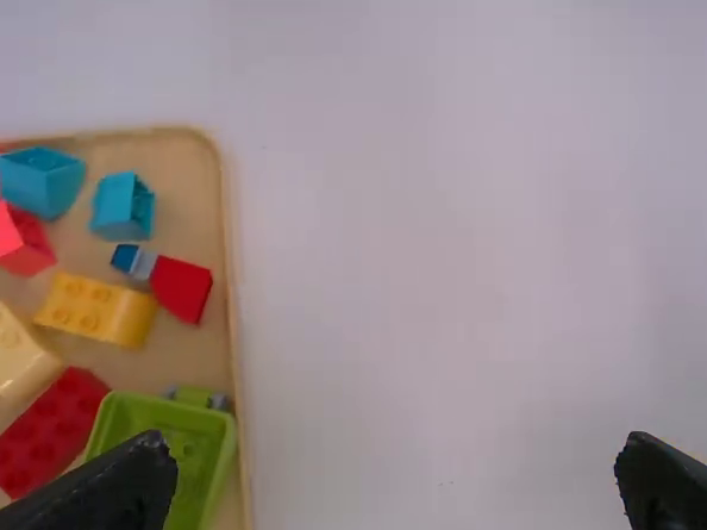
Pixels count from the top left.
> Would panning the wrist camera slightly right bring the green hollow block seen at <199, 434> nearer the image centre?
no
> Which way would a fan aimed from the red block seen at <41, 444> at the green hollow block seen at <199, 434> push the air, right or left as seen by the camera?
right
